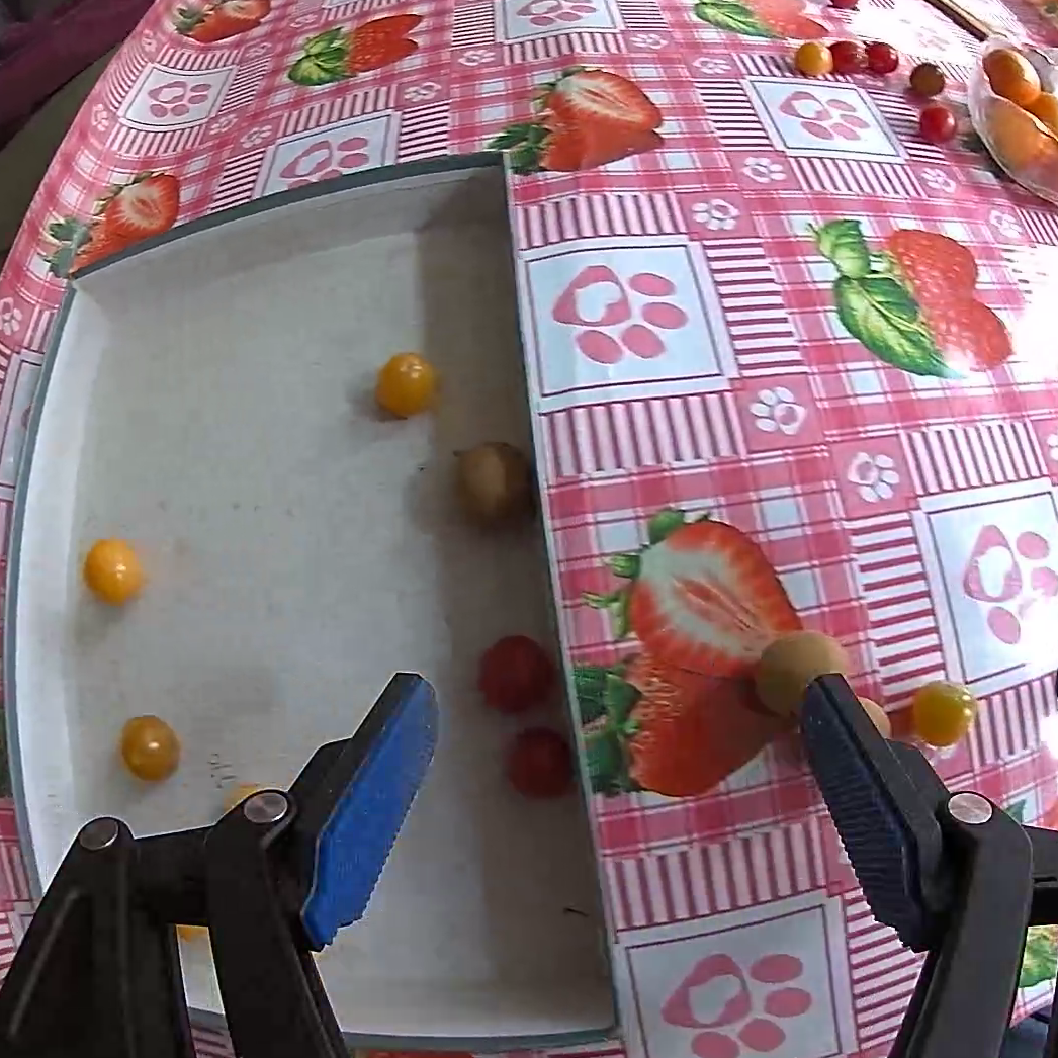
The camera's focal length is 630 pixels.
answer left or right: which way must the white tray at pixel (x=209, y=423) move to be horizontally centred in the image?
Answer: right
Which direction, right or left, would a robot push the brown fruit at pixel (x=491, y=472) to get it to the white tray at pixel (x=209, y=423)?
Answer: left
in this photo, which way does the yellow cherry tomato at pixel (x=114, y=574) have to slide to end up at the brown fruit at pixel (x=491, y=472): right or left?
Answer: right
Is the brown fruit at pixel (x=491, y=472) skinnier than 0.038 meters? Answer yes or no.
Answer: Yes.
